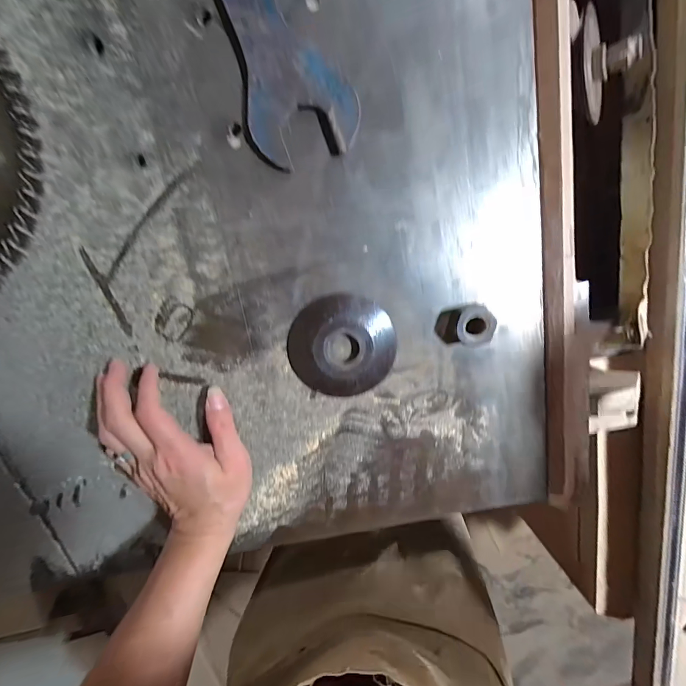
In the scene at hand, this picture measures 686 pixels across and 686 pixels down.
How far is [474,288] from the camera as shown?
0.343 m

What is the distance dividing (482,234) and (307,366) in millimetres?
206

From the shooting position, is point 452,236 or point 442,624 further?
point 442,624

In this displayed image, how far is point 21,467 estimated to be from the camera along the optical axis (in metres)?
0.359

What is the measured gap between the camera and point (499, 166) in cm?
31.9

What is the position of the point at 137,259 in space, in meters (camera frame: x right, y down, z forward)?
(-0.185, -0.075, 0.321)

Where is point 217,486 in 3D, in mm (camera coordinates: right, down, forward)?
(-110, 125, 312)

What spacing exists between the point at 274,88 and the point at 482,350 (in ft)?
0.970

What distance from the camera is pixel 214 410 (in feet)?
1.091

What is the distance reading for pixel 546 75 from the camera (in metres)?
0.300

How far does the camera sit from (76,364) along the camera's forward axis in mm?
336

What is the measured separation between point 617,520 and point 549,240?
0.597m

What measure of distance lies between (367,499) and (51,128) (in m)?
0.454

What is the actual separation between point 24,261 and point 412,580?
0.636 m

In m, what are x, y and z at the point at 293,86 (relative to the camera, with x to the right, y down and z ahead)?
(-0.040, -0.209, 0.292)

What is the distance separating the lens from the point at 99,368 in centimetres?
33.6

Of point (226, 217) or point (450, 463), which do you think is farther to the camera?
point (450, 463)

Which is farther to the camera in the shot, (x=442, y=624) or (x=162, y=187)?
(x=442, y=624)

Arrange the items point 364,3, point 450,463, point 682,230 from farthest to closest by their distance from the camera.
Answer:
point 682,230 > point 450,463 > point 364,3

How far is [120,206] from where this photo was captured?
1.026 ft

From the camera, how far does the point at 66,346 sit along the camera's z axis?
0.334 m

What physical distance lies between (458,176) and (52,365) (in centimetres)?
41.4

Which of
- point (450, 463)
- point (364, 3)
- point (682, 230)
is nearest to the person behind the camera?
point (364, 3)
